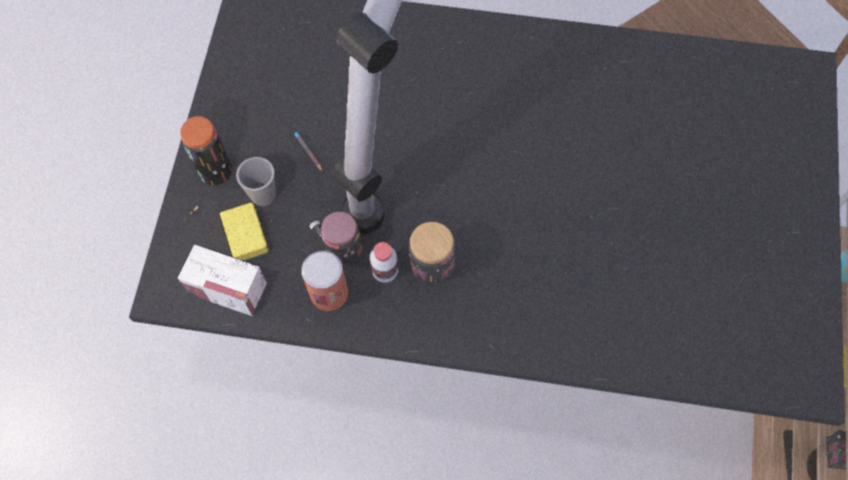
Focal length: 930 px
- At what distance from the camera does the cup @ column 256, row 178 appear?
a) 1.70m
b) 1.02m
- a
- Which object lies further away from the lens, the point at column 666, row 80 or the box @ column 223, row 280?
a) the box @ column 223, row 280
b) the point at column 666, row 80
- b
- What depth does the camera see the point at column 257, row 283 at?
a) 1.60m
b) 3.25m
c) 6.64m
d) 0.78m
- a
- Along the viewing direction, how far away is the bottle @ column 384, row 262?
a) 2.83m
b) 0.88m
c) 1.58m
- c
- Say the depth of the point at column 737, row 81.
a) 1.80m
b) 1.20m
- a
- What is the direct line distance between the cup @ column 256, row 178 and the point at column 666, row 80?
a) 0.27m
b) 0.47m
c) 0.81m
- c
